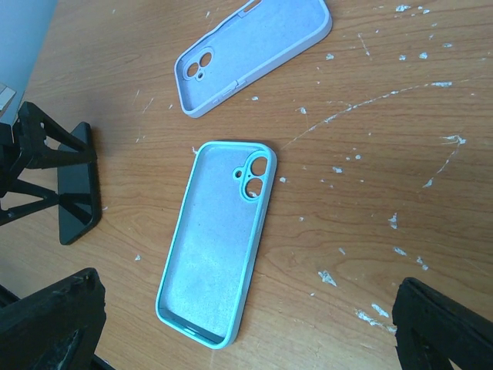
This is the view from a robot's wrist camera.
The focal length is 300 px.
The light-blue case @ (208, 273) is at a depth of 23.4 cm.
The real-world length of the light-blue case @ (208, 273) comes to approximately 15.2 cm.
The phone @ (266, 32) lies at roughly 26.5 cm from the camera.
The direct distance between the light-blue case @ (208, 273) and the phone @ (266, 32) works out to 21.0 cm.
